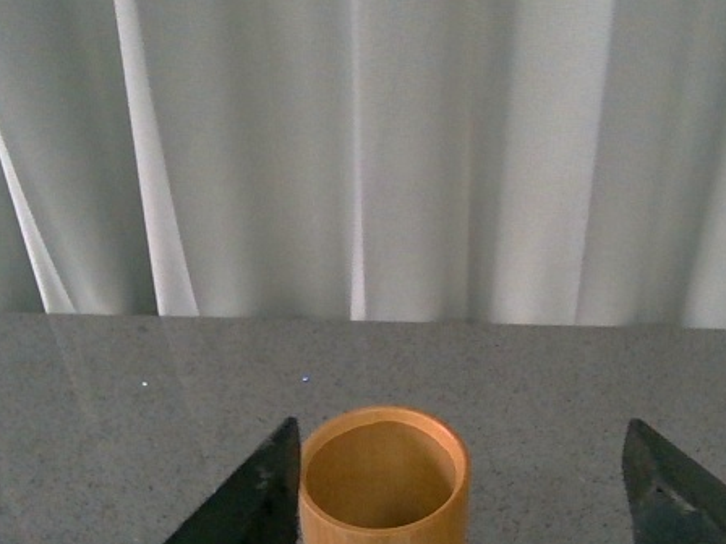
sensor-to-spot at (96,78) distance (metres) = 0.595
viewer distance to the spot at (418,439) (metres) = 0.331
real distance the spot at (316,397) to the spot at (266,340) (metres) = 0.104
distance from camera to the spot at (36,391) (metres) = 0.580
the spot at (266,340) distance to camera (metres) = 0.633
depth to the spot at (316,397) (metres) = 0.554
